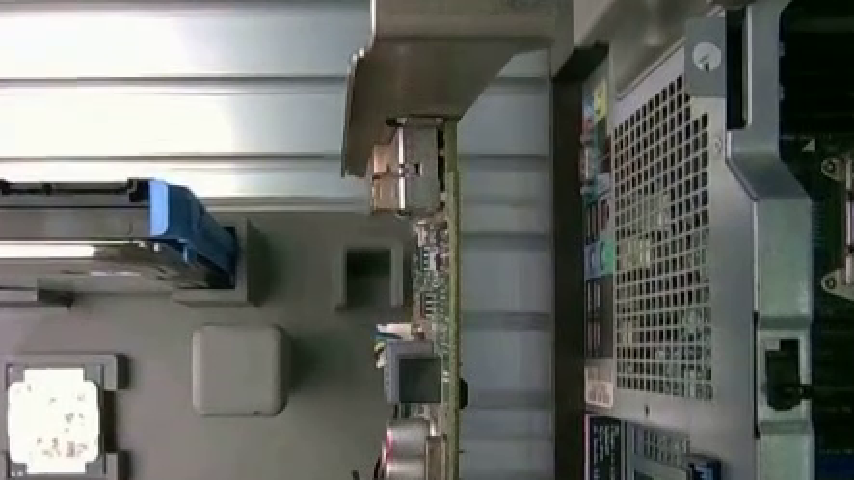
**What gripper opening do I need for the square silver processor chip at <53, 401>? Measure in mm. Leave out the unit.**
45

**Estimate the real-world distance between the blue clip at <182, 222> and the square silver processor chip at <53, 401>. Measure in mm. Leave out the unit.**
173

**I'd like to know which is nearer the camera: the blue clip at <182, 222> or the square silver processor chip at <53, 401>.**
blue clip

